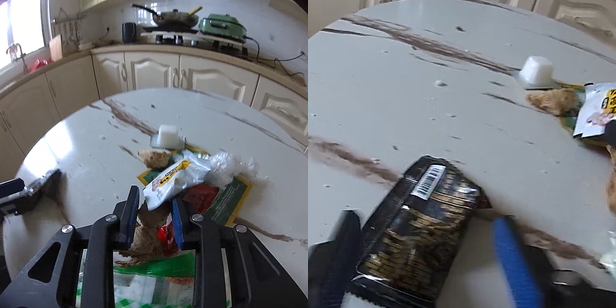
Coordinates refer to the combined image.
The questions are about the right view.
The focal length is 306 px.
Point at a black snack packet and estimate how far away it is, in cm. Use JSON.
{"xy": [421, 238], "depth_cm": 13.9}
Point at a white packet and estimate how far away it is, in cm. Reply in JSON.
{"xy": [611, 105], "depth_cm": 20.9}
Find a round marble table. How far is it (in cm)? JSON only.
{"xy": [379, 105], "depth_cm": 22.4}
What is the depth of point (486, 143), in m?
0.217
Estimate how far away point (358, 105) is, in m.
0.220
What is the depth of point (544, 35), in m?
0.409
